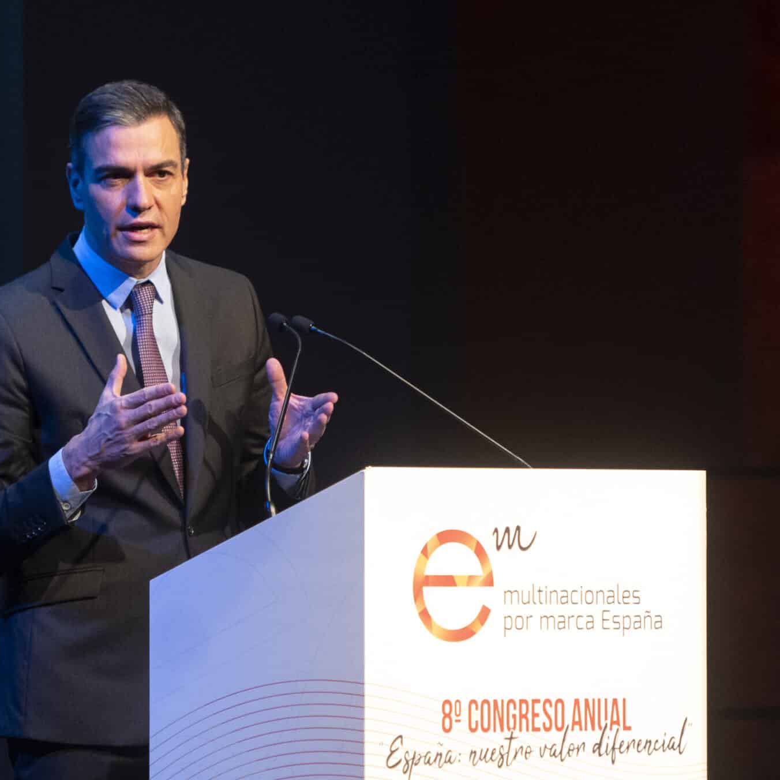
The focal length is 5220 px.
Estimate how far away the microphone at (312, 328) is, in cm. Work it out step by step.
Edges: (289, 319), (531, 465)
Actual span across the line of sight ≈ 37.9 cm
Span in the image = √((531 − 289)² + (465 − 319)²) = 283 px
Distance = focal length × actual span ÷ span in the image = 5220 × 37.9 ÷ 283 = 699.1 cm
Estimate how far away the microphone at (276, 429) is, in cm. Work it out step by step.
Edges: (280, 313), (276, 513)
Actual span across the line of sight ≈ 26.7 cm
Span in the image = √((280 − 276)² + (513 − 313)²) = 200 px
Distance = focal length × actual span ÷ span in the image = 5220 × 26.7 ÷ 200 = 696.9 cm
